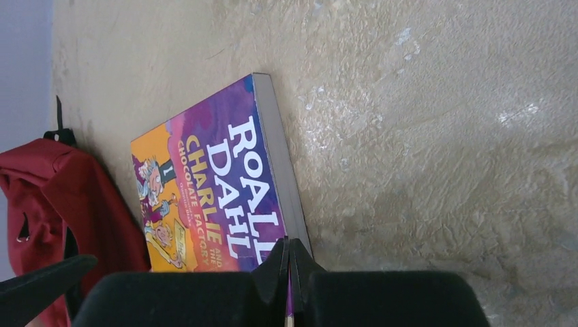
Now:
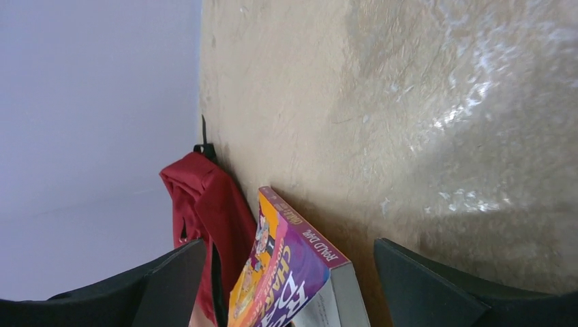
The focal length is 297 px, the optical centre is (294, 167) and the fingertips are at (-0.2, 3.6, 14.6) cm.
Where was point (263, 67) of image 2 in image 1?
[133, 18]
